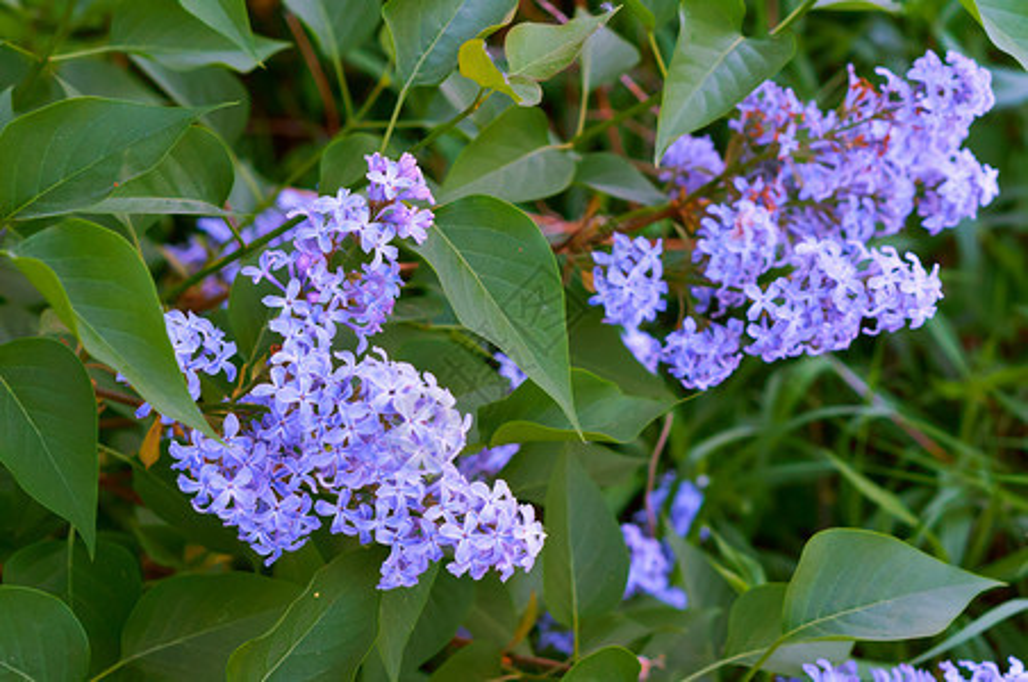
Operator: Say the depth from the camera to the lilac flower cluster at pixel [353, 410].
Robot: 47 centimetres
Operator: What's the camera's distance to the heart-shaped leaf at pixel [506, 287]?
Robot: 50 centimetres
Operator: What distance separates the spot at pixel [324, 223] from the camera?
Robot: 51 centimetres
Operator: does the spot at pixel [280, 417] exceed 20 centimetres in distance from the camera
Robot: yes
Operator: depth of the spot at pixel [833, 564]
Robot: 54 centimetres
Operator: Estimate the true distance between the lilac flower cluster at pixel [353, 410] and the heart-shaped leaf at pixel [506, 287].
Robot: 6 centimetres
